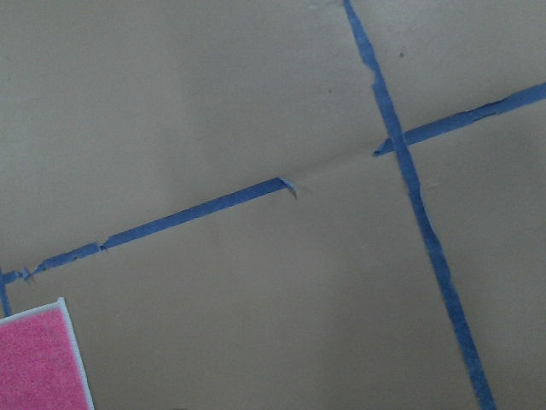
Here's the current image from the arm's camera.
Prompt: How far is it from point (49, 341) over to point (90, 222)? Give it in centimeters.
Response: About 12.2 cm.

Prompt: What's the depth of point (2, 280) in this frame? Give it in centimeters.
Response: It's roughly 39.2 cm from the lens.

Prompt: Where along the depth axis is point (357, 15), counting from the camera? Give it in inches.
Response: 11.4 in from the camera.

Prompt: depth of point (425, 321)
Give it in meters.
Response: 0.276 m or so.

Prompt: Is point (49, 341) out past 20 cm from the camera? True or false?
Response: True.

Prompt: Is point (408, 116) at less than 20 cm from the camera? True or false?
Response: False.

